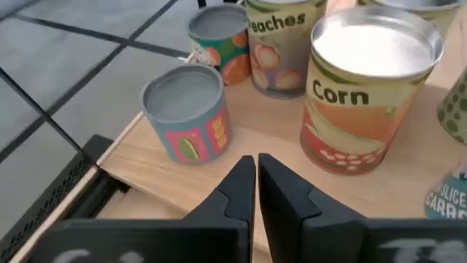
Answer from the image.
Operator: With the gripper camera fixed, should the corn can at (367, 91) be shifted right or left to centre it horizontally?
Robot: Left
Operator: For a robot that picked up the corn can at (367, 91), which way would it carry it to reach the small short can at (187, 116), left or right in the frame?
Robot: Left
Operator: Is the small short can at (187, 116) thinner than 10 centimetres across? Write 1 for yes and 0 for no.
Robot: 1
